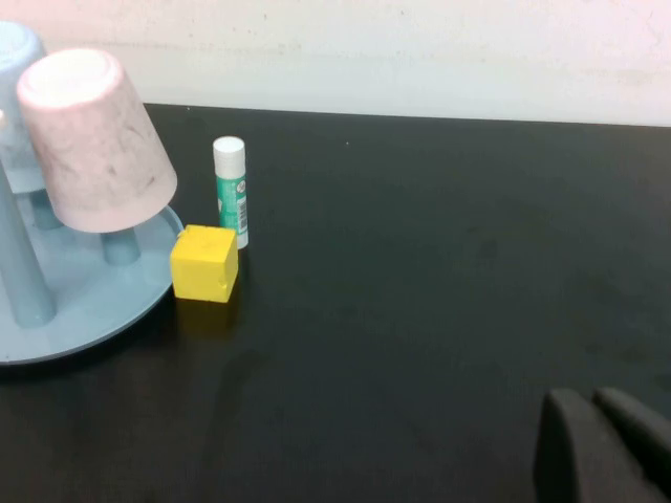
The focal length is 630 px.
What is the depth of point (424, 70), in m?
0.561
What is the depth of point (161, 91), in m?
0.573
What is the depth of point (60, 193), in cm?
33.3
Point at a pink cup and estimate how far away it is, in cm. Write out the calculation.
Location: (110, 177)
Edge pixels: (53, 53), (130, 227)
Size in the image = sqrt((130 - 53)**2 + (227 - 53)**2) = 190 px
True size ~ 9.5 cm
Depth = focal length * true size / size in the image = 630 * 9.5 / 190 = 31.5 cm
